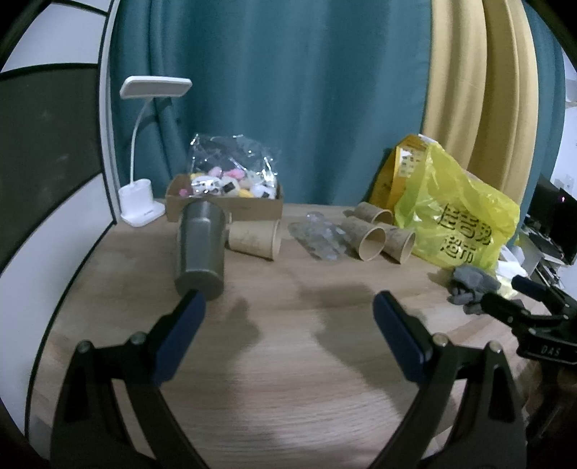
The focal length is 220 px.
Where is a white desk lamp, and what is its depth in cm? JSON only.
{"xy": [139, 207], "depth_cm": 43.1}
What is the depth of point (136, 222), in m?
0.412
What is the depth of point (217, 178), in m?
0.426
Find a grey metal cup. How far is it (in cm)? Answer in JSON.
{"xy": [201, 236], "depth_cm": 30.2}
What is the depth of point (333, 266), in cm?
40.5
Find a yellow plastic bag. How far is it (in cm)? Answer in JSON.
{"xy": [461, 220], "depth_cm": 40.8}
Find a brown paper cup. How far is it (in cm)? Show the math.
Position in the image: (375, 235)
Opposite edges: (355, 216), (378, 254)
Apparent span = sqrt((378 - 355)**2 + (254 - 216)**2) = 44 px
Physical span ~ 9.3 cm
Depth = focal length * physical span / apparent span = 220 * 9.3 / 44 = 46.5 cm
